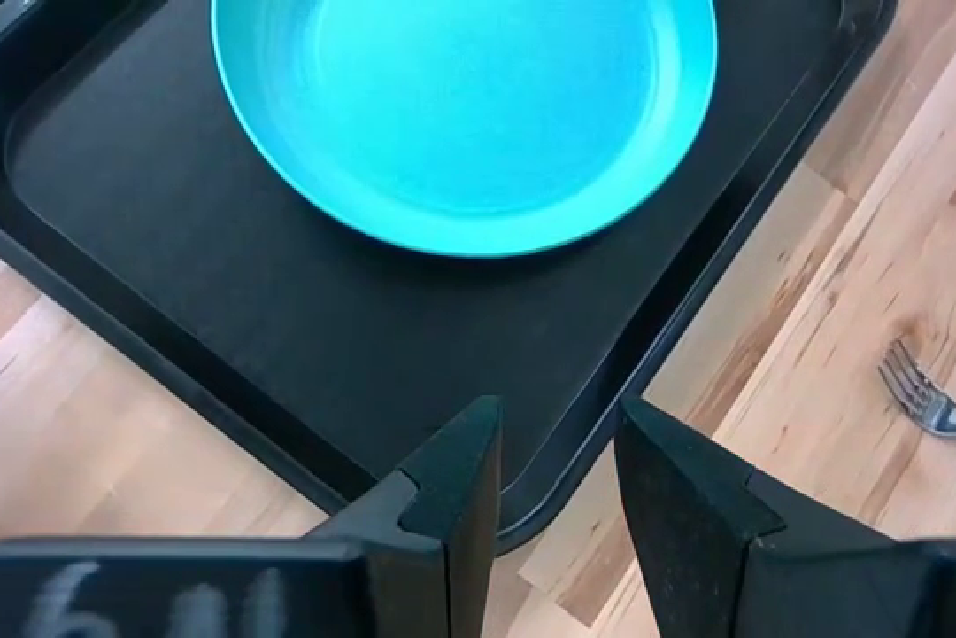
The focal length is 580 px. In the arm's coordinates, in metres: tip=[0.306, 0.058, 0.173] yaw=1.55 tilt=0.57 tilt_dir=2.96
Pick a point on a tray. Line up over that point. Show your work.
Tray: at (324, 337)
Where the gripper would land: (496, 441)
Error right in the picture ≈ -0.086 m
Error up in the picture ≈ 0.050 m
Picture right, in the arm's axes = (cos(yaw), sin(yaw)) = (cos(1.55), sin(1.55)) = (0.021, 1.000)
Picture up, in the arm's axes = (-sin(yaw), cos(yaw)) = (-1.000, 0.021)
Move = error right * picture right + error up * picture up = -0.086 * (0.021, 1.000) + 0.050 * (-1.000, 0.021) = (-0.052, -0.085) m
Goal = tip + move = (0.306, 0.058) + (-0.052, -0.085) = (0.254, -0.027) m
Distance to move = sqrt((-0.052)^2 + (-0.085)^2) = 0.100 m
Already lined up (within 0.02 m)? 0.100 >= 0.02, so no
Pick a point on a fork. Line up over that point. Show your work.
Fork: at (930, 408)
Where the gripper would land: (496, 441)
Error right in the picture ≈ 0.244 m
Error up in the picture ≈ 0.018 m
Picture right, in the arm's axes = (cos(yaw), sin(yaw)) = (cos(1.55), sin(1.55)) = (0.021, 1.000)
Picture up, in the arm's axes = (-sin(yaw), cos(yaw)) = (-1.000, 0.021)
Move = error right * picture right + error up * picture up = 0.244 * (0.021, 1.000) + 0.018 * (-1.000, 0.021) = (-0.013, 0.244) m
Goal = tip + move = (0.306, 0.058) + (-0.013, 0.244) = (0.293, 0.302) m
Distance to move = sqrt((-0.013)^2 + 0.244^2) = 0.244 m
Already lined up (within 0.02 m)? 0.244 >= 0.02, so no
